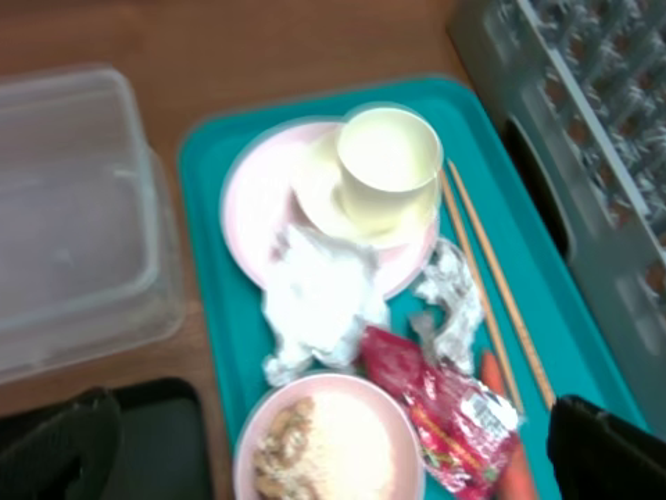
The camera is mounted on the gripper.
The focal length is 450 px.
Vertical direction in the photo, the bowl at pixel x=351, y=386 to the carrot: down.
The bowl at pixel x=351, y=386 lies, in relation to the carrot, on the left side of it in the image.
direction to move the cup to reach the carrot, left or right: right
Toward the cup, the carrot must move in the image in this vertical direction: up.
